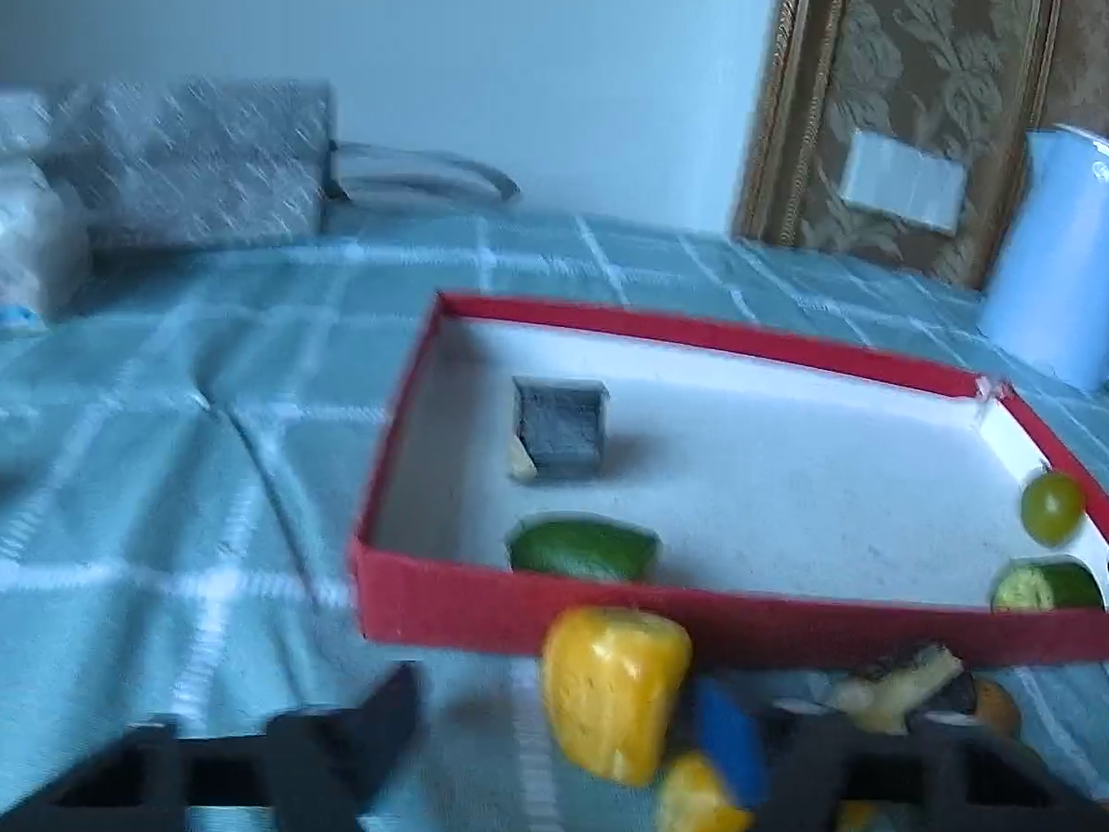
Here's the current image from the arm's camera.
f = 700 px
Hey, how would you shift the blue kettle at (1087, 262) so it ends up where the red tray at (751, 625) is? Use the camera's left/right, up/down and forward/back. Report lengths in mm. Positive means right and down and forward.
-419, 250, -279

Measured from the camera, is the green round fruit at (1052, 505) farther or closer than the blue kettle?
closer

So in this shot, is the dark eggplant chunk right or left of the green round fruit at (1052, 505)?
left

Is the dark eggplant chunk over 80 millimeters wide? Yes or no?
No

